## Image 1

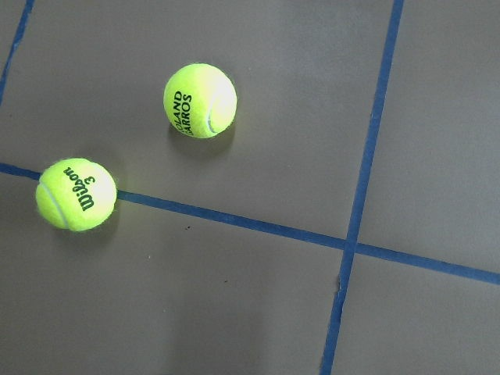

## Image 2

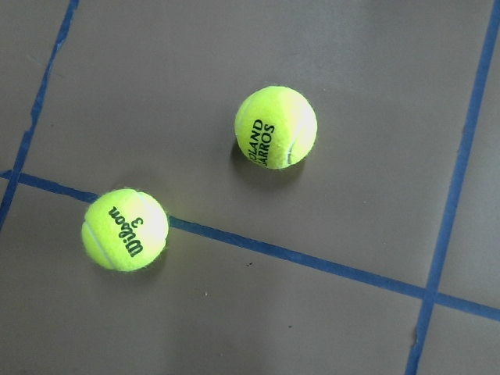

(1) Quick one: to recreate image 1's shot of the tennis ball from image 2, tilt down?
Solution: yes
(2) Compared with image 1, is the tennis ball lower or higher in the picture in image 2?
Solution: lower
